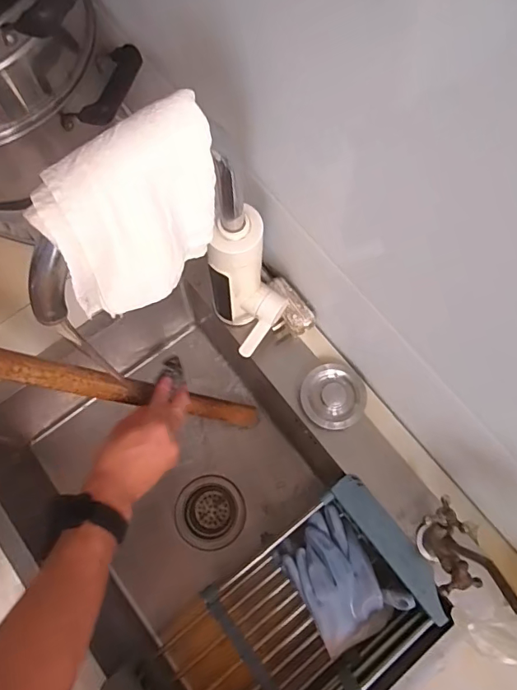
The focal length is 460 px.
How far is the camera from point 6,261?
0.65 metres

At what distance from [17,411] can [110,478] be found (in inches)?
10.26

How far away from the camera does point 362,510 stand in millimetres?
576

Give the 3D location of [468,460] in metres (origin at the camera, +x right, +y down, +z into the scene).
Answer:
(0.235, 0.129, 0.519)

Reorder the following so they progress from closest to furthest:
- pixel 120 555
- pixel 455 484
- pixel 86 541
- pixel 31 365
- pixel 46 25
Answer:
pixel 46 25, pixel 86 541, pixel 31 365, pixel 455 484, pixel 120 555

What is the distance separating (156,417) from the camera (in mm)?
545

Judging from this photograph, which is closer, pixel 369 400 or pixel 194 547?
pixel 369 400

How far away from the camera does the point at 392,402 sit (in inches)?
23.70

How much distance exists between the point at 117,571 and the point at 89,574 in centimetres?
33.4

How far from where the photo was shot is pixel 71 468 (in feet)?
2.50

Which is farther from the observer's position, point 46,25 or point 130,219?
point 46,25

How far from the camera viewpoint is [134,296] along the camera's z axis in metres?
0.32

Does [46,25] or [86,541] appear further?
[86,541]

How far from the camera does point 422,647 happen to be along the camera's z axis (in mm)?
532

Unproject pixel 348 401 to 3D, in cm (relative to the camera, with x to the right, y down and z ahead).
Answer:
(11.5, 7.2, 59.3)

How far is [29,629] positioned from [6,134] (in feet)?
1.49

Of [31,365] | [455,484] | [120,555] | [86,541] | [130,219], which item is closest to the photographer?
[130,219]

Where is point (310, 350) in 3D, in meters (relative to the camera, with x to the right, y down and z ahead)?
(0.071, 0.007, 0.628)

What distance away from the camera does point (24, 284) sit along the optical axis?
2.091 feet

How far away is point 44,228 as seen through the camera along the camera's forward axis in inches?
10.04

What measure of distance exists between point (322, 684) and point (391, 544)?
195mm

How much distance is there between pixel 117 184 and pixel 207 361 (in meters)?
0.54

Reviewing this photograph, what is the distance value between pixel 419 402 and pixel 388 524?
0.508 feet
